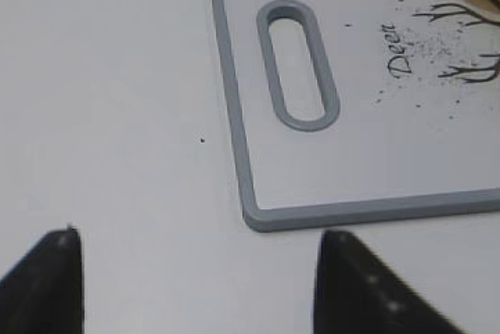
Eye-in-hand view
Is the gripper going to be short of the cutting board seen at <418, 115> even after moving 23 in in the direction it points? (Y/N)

N.

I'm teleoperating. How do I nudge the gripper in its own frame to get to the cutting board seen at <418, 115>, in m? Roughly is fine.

Go 0.13 m right, 0.08 m down and 0.27 m forward.

